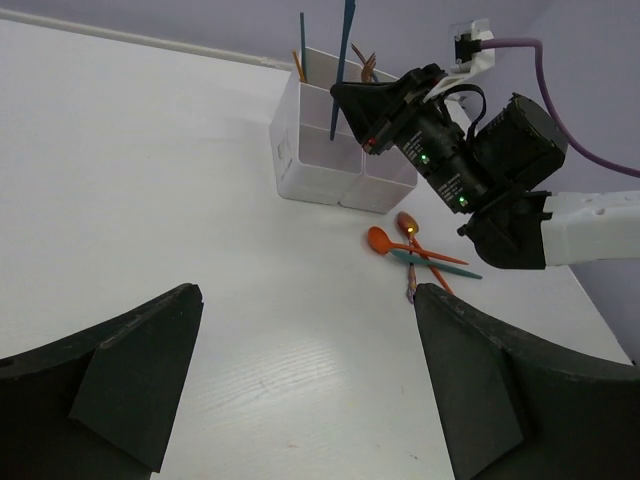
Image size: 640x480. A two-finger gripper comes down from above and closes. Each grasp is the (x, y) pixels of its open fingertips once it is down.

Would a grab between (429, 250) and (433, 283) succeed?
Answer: No

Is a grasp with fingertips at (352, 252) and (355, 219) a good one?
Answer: No

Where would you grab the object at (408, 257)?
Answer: [[405, 242], [406, 268]]

